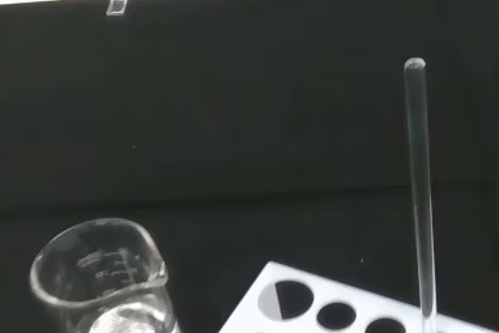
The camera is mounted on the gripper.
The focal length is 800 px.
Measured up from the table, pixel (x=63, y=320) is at 79 millimeters.
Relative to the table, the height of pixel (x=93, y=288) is 48 millimeters.
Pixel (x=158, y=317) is 52 millimeters above the table.
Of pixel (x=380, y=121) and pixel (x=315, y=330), pixel (x=380, y=121) is lower.
